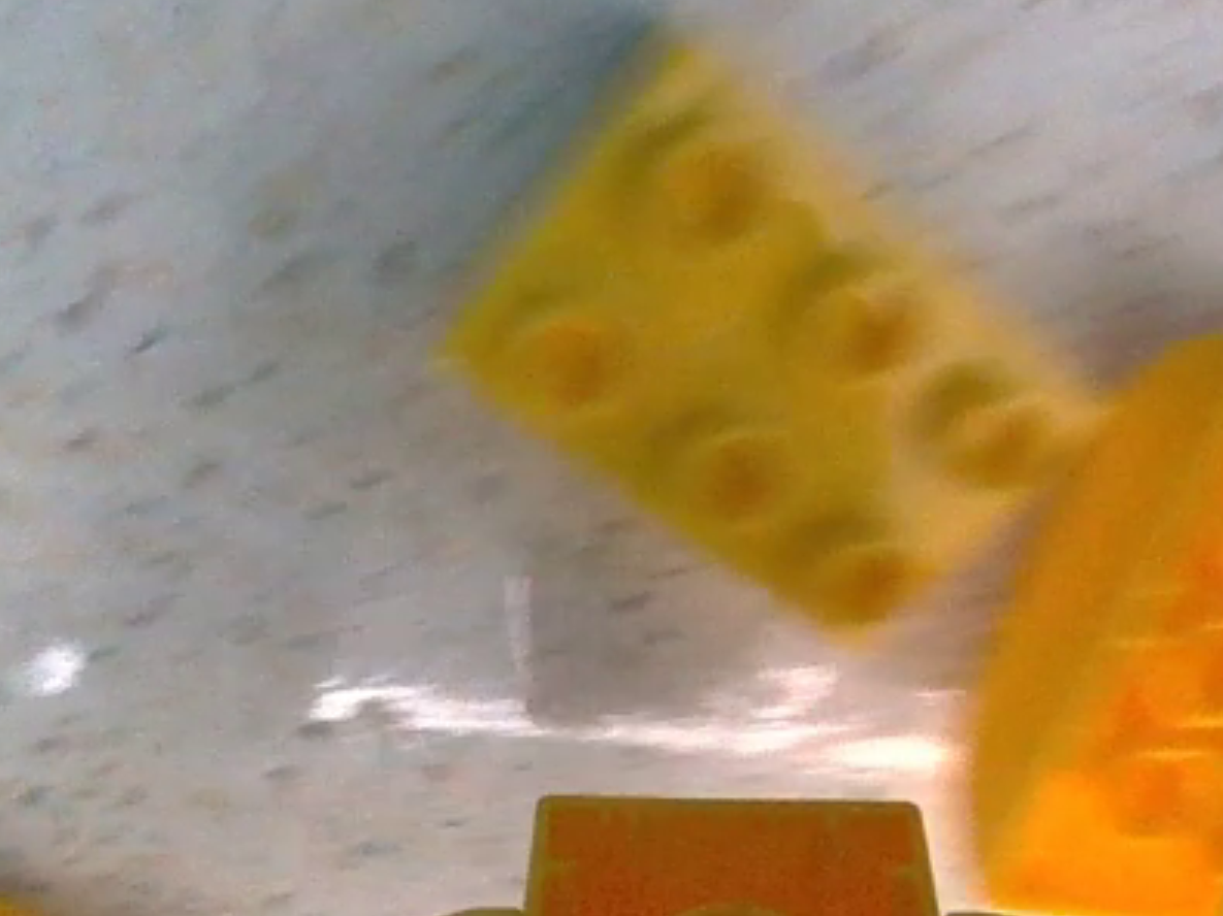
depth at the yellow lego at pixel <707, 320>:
9.3 cm.
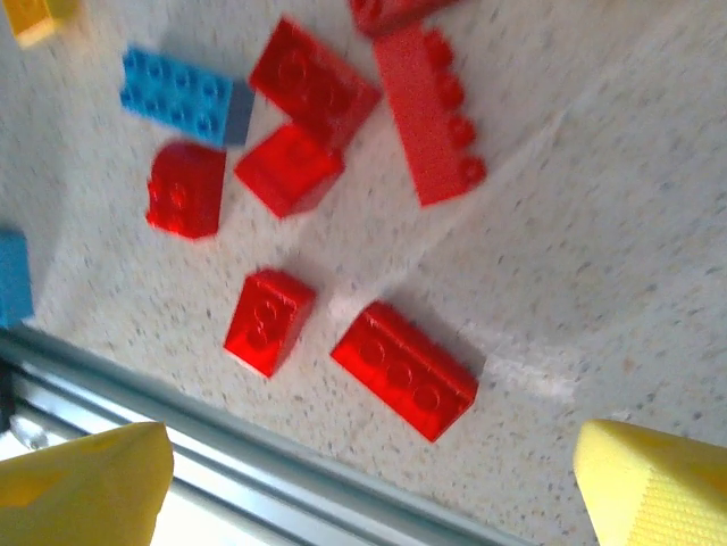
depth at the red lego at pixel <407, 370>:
20.2 cm.
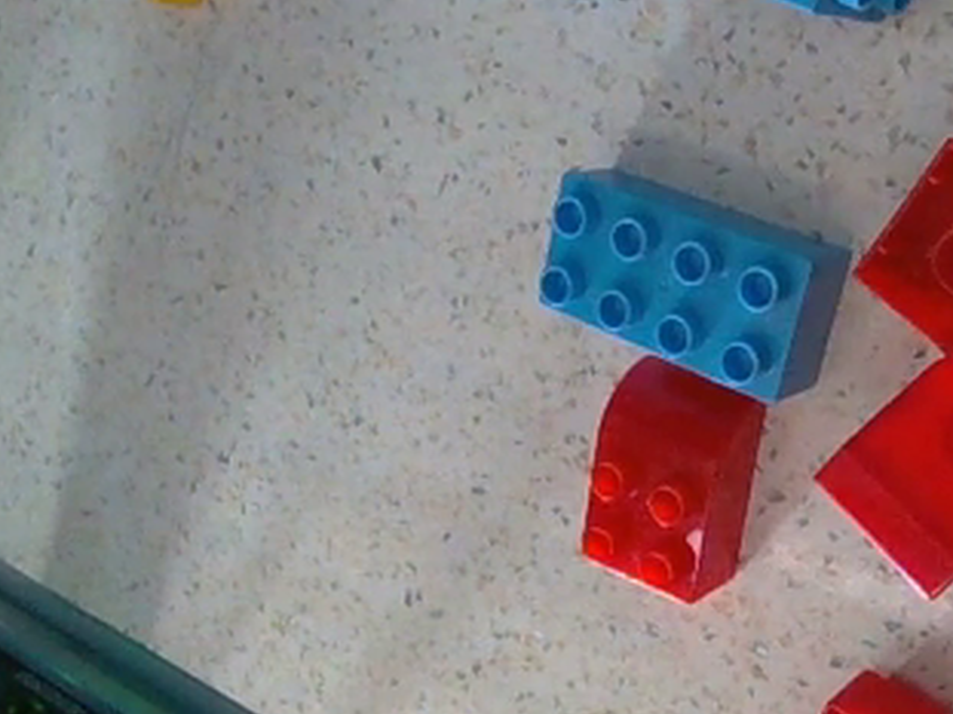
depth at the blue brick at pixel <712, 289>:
24.9 cm.
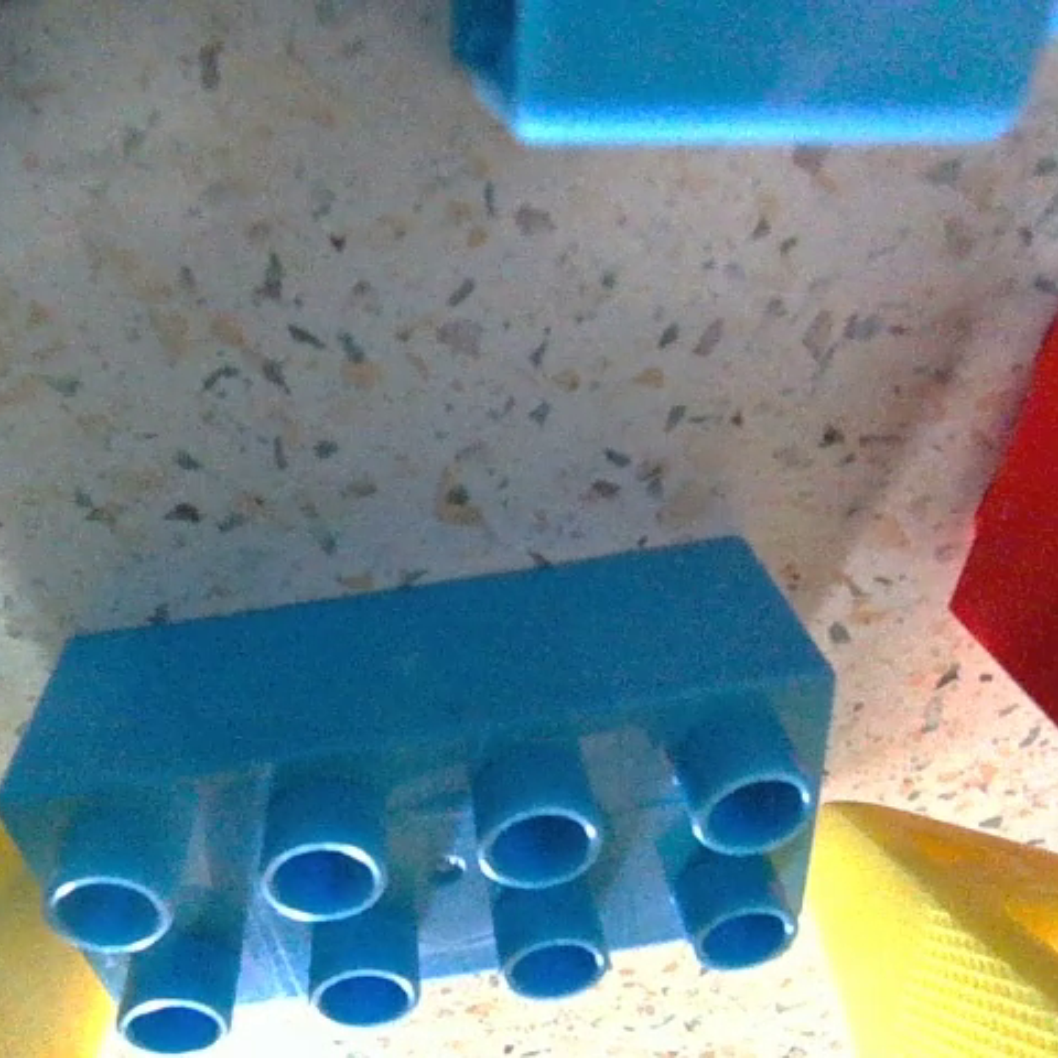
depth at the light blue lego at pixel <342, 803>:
6.4 cm.
